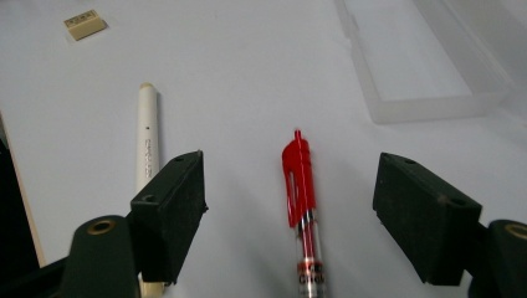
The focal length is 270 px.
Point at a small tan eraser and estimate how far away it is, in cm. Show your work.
Pixel: (85, 24)
Opposite edges: (69, 31), (100, 17)
Size in pixels = sqrt((100 - 69)^2 + (31 - 17)^2) = 34 px
Real size ≈ 3.2 cm
Distance = focal length * real size / size in pixels = 270 * 3.2 / 34 = 25.4 cm
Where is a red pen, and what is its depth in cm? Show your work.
Pixel: (295, 157)
Opposite edges: (288, 216), (315, 213)
Size in pixels = sqrt((315 - 288)^2 + (216 - 213)^2) = 27 px
Real size ≈ 1.4 cm
Distance = focal length * real size / size in pixels = 270 * 1.4 / 27 = 14.0 cm
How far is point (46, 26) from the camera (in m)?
0.294
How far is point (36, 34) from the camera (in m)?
0.287
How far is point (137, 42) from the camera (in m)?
0.254
